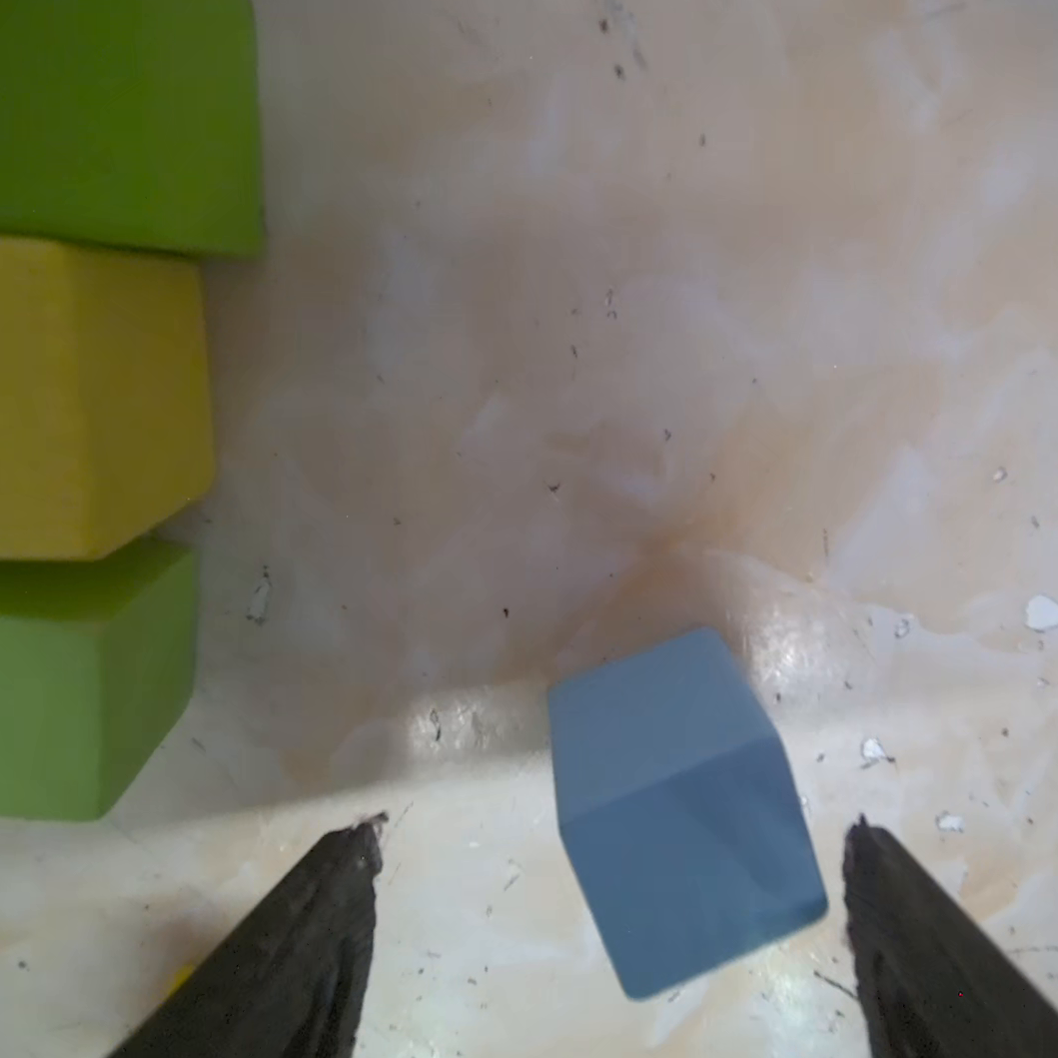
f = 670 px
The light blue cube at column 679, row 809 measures 3.0cm across.
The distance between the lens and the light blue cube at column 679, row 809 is 8.4cm.
